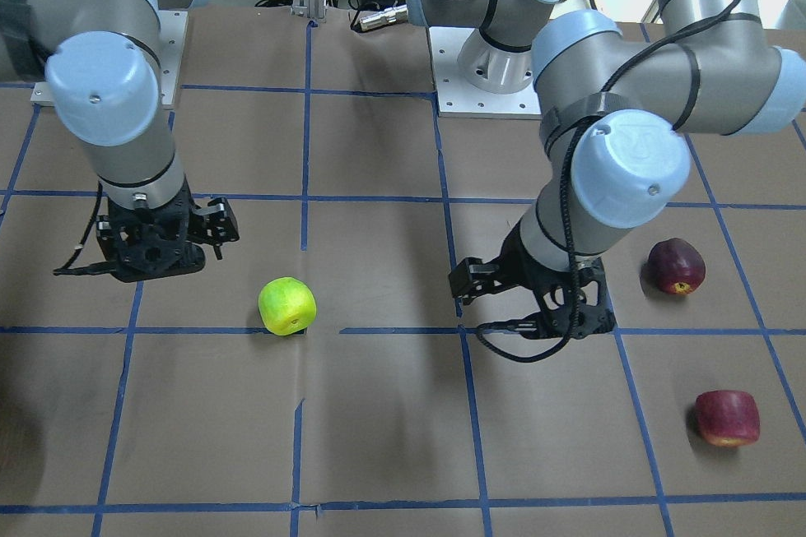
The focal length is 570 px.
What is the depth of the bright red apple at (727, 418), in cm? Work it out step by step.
Real size ≈ 7.3 cm
Endpoints: (727, 391), (727, 446)
Size in the image = 446 - 391 = 55 px
Distance from the camera = focal length * real size / size in the image = 570 * 7.3 / 55 = 75.7 cm
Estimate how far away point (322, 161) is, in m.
1.008
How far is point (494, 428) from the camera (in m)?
0.797
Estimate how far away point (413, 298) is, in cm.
88.7
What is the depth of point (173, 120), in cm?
104.1
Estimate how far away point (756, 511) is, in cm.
75.7
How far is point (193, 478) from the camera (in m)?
0.745
